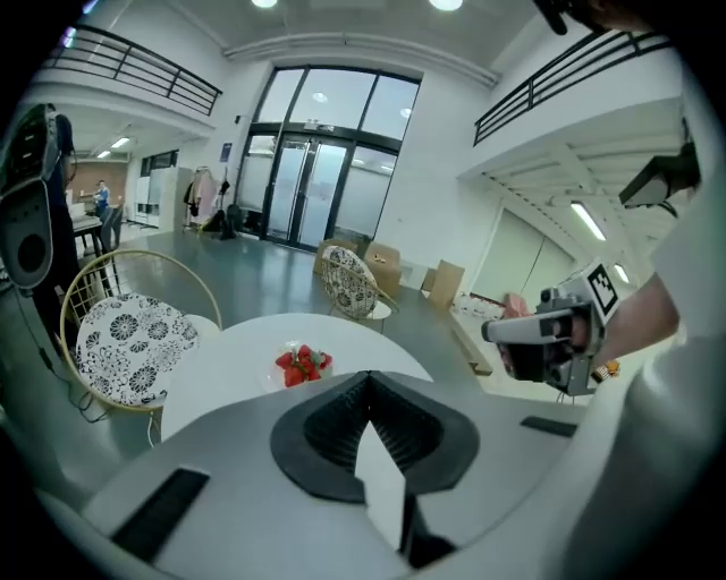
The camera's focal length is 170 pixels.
[INFO] measured depth of the spot at pixel (450, 350): 1.7 meters
[INFO] less depth (the spot at pixel (284, 332) vs the spot at pixel (475, 245)): The spot at pixel (284, 332)
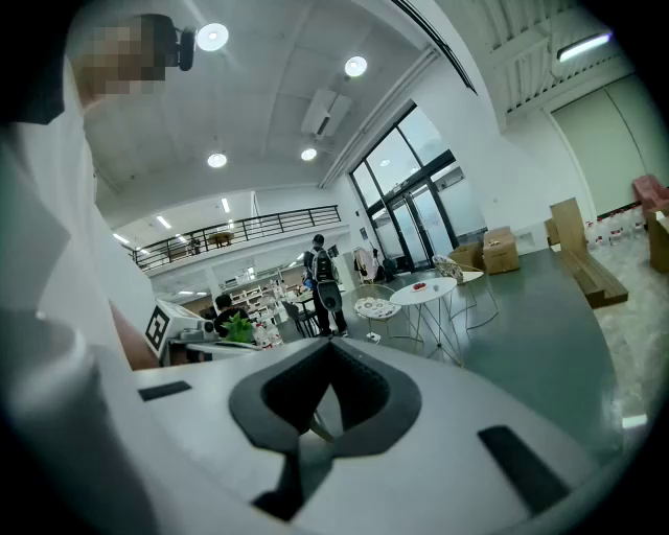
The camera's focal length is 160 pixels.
[INFO] measured depth of the spot at pixel (247, 225): 5.0 meters
[INFO] less depth (the spot at pixel (303, 214) vs the spot at pixel (401, 348)): The spot at pixel (401, 348)
